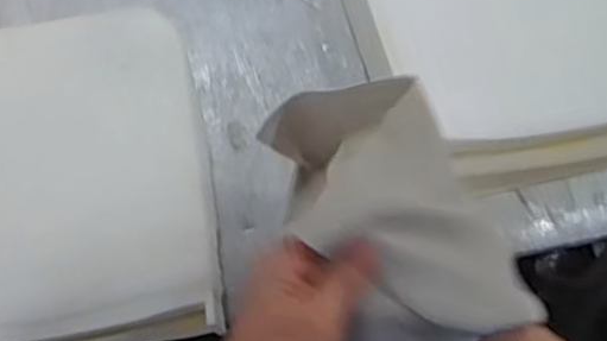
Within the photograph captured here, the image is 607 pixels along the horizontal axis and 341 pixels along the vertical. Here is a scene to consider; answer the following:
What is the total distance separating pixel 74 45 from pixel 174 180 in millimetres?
236

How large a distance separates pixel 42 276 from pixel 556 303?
92.8 centimetres

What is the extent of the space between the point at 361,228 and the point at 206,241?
39.6 centimetres

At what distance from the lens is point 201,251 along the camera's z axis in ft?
2.780

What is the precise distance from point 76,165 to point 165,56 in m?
0.178

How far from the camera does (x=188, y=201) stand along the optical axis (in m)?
0.868

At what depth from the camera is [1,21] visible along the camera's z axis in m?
1.025

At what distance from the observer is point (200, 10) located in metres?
1.044

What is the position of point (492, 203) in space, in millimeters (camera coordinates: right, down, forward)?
(220, 38, 952)

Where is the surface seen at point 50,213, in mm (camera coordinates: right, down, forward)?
(-293, 50, 858)

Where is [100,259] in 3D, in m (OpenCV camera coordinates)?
(-0.231, 0.101, 0.851)

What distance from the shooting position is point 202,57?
102.1 cm

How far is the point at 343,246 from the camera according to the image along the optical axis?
0.480m

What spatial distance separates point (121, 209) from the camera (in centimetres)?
85.9

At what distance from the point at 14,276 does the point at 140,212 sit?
0.530ft

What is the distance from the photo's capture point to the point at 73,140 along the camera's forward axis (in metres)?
0.890

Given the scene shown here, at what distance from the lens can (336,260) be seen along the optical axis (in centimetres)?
47.6

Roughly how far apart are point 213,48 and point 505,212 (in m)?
0.426
